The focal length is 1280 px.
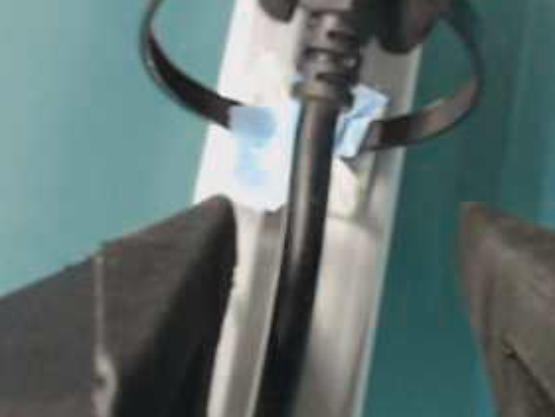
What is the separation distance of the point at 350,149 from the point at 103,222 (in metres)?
0.052

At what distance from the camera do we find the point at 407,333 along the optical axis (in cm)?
21.1

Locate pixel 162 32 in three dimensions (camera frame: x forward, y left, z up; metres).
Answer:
(0.227, 0.020, 0.031)

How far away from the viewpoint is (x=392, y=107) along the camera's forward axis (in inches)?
7.51

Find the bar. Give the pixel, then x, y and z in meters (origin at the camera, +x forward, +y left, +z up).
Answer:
(360, 346), at (0.184, -0.012, -0.020)

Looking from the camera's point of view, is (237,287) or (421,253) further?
(421,253)

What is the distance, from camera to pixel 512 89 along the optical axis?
0.227m

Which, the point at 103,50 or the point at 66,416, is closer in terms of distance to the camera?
the point at 66,416

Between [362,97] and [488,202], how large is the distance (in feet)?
0.144

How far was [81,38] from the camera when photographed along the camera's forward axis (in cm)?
22.6

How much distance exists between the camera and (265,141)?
0.610 feet

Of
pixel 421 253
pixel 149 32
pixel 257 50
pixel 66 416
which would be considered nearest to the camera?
pixel 66 416

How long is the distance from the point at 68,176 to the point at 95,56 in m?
0.023

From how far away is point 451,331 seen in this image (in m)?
0.211

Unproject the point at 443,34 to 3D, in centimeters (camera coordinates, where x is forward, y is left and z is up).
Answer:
(22.9, -3.0, 3.1)

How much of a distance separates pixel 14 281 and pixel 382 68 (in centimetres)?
7.0

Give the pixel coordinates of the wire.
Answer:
(303, 230)

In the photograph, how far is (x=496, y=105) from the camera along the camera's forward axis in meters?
0.226

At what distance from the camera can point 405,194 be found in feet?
0.718
